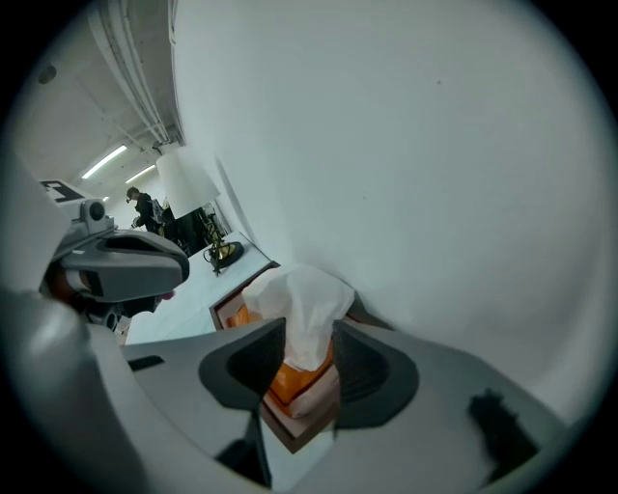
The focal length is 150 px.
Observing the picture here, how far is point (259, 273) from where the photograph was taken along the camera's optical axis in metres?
0.225

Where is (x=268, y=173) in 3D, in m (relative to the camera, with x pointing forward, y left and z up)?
(0.160, 0.049, 0.086)

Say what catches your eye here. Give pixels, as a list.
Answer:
- box (291, 385)
- tissue (303, 299)

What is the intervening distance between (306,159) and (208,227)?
44.9 cm

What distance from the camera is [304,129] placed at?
0.089 m

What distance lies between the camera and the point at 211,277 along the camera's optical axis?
41.8 cm

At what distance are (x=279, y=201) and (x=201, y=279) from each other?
17.79 inches

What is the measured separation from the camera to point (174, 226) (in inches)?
53.67

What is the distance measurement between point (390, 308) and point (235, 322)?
17.9cm

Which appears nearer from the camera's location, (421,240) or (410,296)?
(421,240)

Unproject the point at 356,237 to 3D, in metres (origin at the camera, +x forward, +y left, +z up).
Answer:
(0.107, -0.035, 0.006)

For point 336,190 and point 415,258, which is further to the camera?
point 336,190

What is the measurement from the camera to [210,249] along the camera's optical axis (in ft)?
1.517

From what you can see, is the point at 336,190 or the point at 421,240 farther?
the point at 336,190

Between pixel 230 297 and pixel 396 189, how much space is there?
9.32 inches

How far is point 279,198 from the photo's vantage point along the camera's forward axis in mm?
171

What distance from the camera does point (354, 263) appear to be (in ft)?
0.406

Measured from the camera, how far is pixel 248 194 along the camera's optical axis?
0.872 feet
